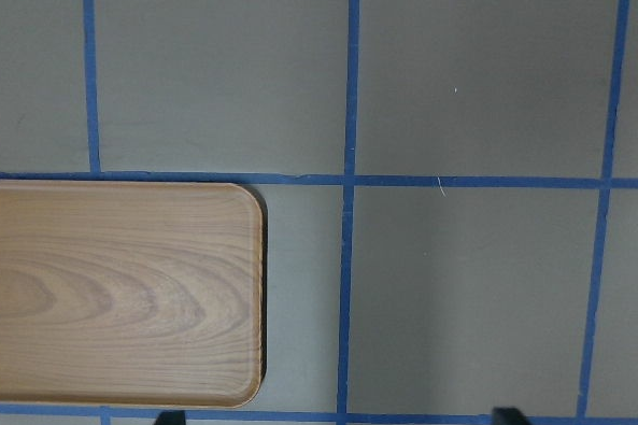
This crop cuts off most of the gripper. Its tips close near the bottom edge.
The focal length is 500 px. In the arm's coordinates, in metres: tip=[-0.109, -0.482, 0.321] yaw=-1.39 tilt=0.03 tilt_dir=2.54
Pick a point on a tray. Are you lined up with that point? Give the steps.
Tray: pixel (98, 292)
Spot straight below the gripper: (317, 258)
Error right in the picture ≈ -0.215 m
Error up in the picture ≈ -0.033 m
Picture right, in the arm's axes = (cos(yaw), sin(yaw)) = (cos(-1.39), sin(-1.39)) = (0.180, -0.984)
Picture up, in the arm's axes = (-sin(yaw), cos(yaw)) = (0.984, 0.180)
Move = error right × picture right + error up × picture up = -0.215 × (0.180, -0.984) + (-0.033) × (0.984, 0.180) = (-0.071, 0.206) m
New position = tip + move = (-0.109, -0.482) + (-0.071, 0.206) = (-0.180, -0.276) m
Distance to move = √((-0.071)² + 0.206²) = 0.218 m
Lined up (within 0.02 m)? 0.218 ≥ 0.02, so no
